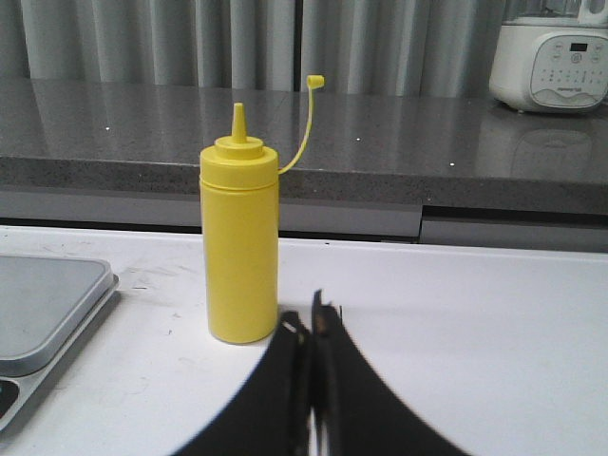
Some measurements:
Which of the spot at pixel column 423, row 243 and the white kitchen appliance at pixel column 551, row 56 is at the front, depth-wise?
a. the white kitchen appliance at pixel column 551, row 56
b. the spot at pixel column 423, row 243
b. the spot at pixel column 423, row 243
Estimate how far the white kitchen appliance at pixel column 551, row 56 lies from the spot at pixel column 423, row 243 in the physical scene.
a. 76.8 centimeters
b. 50.5 centimeters
b. 50.5 centimeters
At what distance from the camera does the bottle at pixel column 239, row 247 appear?
a. 36.8 centimeters
b. 21.0 centimeters
a. 36.8 centimeters
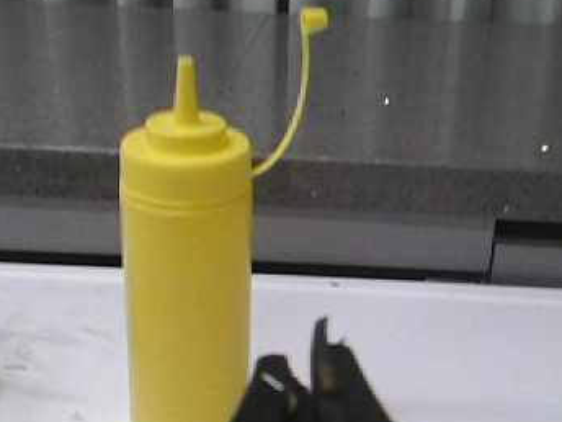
Which of the spot at pixel column 170, row 226 and the spot at pixel column 407, row 8 is at the front, depth-wise?
a. the spot at pixel column 170, row 226
b. the spot at pixel column 407, row 8
a. the spot at pixel column 170, row 226
Estimate how far the spot at pixel column 265, row 213 lies from the spot at pixel column 272, row 174 in the physical scene.
a. 3.4 centimeters
b. 7.1 centimeters
a. 3.4 centimeters
At what distance from the camera does the spot at pixel column 265, row 13 appear?
a. 250.7 centimeters
b. 114.6 centimeters
c. 169.5 centimeters
b. 114.6 centimeters
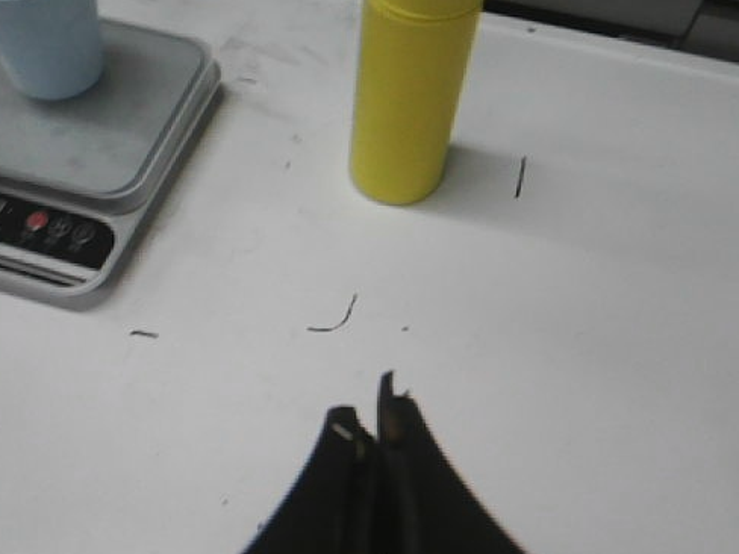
Which of the spot at pixel column 486, row 186 and the spot at pixel column 624, row 536 is at the front, depth-wise?
a. the spot at pixel column 486, row 186
b. the spot at pixel column 624, row 536
b. the spot at pixel column 624, row 536
Estimate how far the bottle at pixel column 412, row 62 lies from the spot at pixel column 141, row 394 in the physical scene.
a. 22.7 centimeters
b. 47.2 centimeters
c. 15.7 centimeters
d. 32.7 centimeters
a. 22.7 centimeters
At what distance from the camera does the bottle at pixel column 412, row 62 appear?
a. 38.7 centimeters
b. 73.3 centimeters
c. 138.8 centimeters
a. 38.7 centimeters
